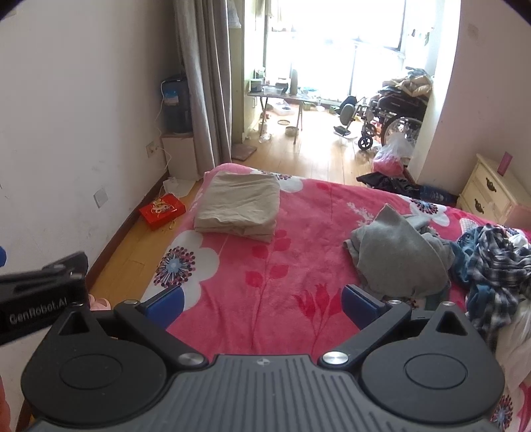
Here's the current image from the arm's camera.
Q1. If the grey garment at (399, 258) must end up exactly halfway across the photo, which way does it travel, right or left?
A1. Left.

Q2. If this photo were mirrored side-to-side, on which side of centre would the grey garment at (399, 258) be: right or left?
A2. Left.

